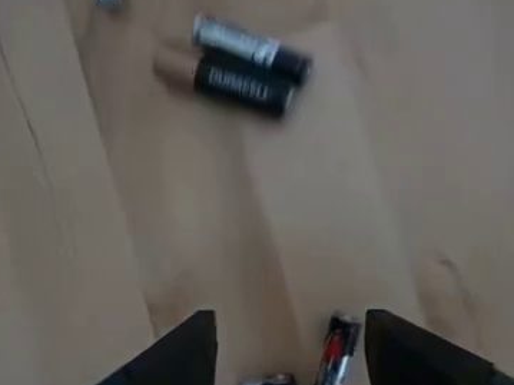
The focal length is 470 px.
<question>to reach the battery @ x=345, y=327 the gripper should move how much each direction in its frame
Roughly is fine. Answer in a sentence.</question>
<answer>Getting the fingertips onto the battery @ x=345, y=327 requires moving 23 millimetres right, 24 millimetres down and 39 millimetres forward.</answer>
